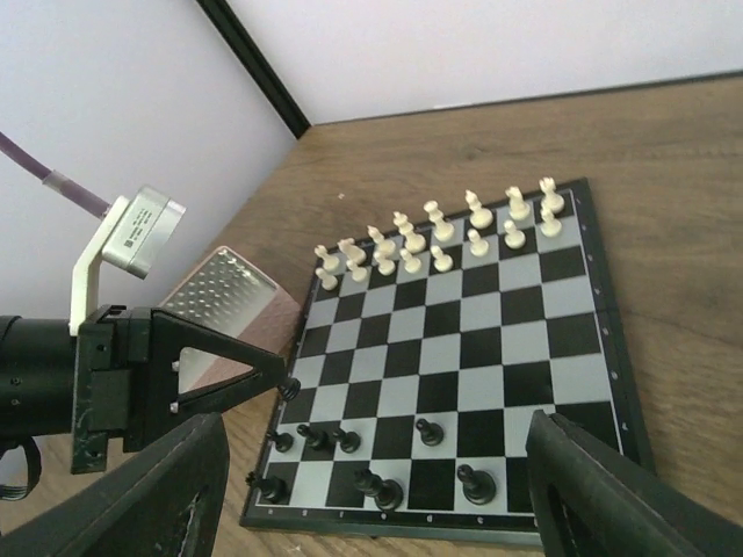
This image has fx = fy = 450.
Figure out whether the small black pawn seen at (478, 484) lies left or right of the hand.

Right.

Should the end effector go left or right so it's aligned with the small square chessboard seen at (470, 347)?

Right.

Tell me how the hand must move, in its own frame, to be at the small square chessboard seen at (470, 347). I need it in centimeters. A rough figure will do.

7 cm right, 12 cm down and 21 cm forward.

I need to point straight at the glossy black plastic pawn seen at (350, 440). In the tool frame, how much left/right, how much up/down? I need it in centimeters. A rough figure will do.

2 cm left and 18 cm down.

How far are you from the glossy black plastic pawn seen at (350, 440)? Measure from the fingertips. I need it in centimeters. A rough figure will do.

Roughly 25 cm.

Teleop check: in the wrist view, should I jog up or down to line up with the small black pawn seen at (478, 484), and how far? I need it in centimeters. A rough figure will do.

15 cm down.

